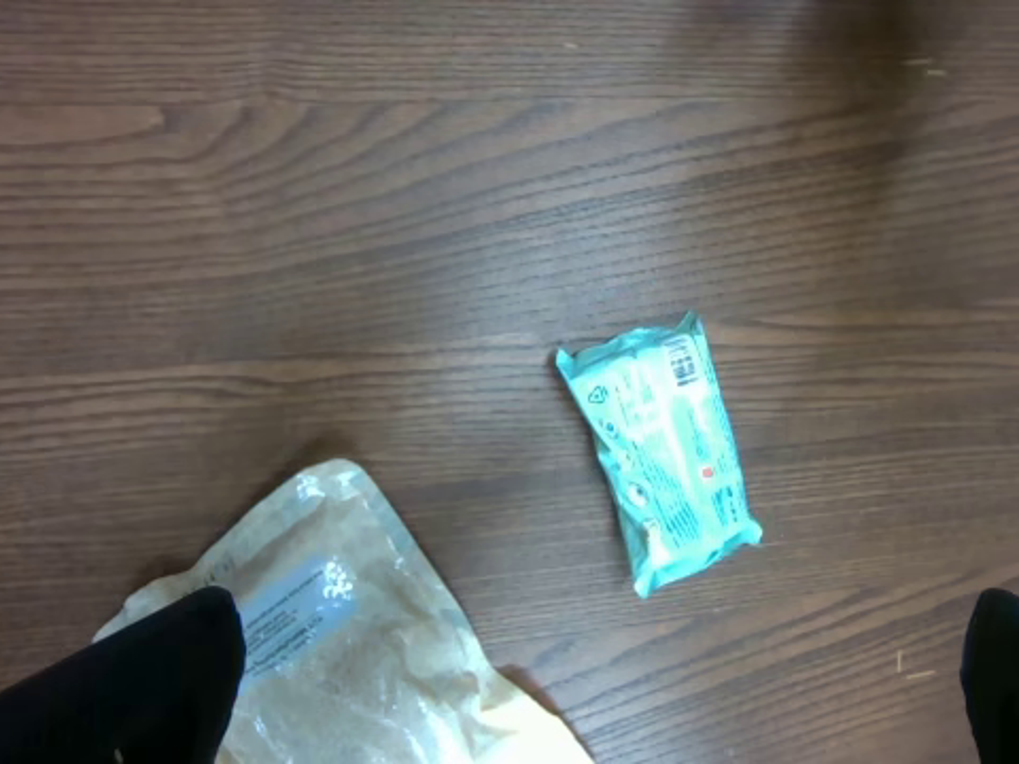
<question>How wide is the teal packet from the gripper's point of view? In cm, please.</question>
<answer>7.0 centimetres</answer>
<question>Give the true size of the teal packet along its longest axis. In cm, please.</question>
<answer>12.5 centimetres</answer>
